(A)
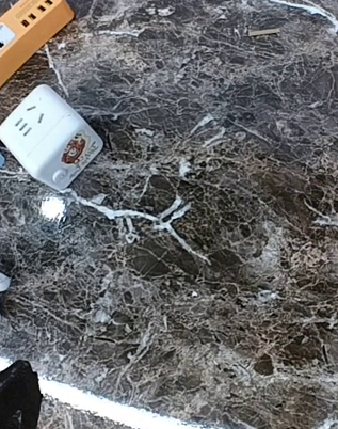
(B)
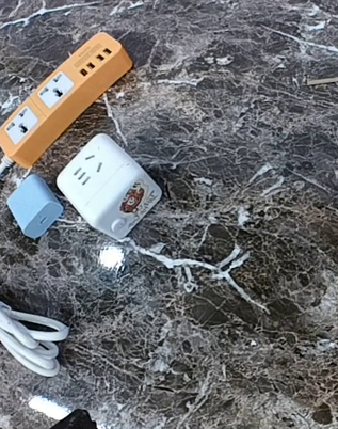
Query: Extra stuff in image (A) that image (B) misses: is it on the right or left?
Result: Right
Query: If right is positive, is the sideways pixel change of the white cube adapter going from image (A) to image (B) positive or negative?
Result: Positive
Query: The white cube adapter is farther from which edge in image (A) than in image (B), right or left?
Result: Right
